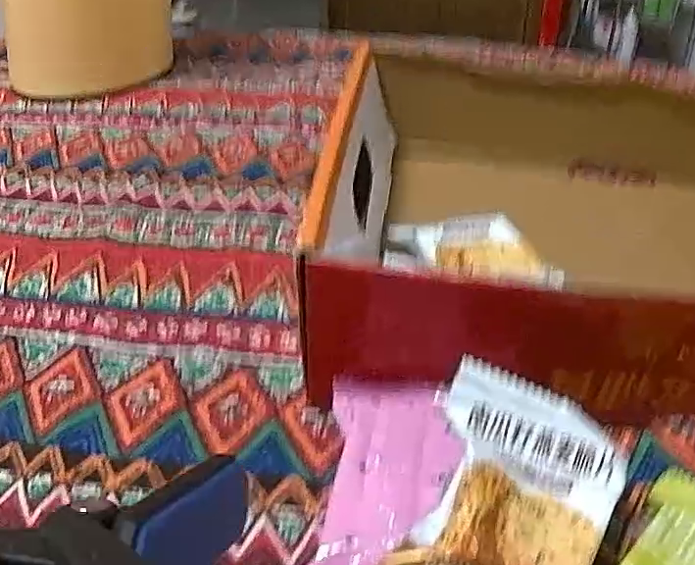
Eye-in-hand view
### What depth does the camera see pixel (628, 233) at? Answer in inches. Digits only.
15.4

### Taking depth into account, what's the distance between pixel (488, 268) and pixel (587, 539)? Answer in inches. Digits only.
6.2

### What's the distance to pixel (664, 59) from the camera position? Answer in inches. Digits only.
77.9

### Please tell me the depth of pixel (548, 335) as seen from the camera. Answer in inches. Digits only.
9.4

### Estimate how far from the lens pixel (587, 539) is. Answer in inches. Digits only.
7.6

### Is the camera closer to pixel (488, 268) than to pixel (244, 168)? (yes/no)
yes

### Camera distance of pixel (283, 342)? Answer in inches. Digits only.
12.1

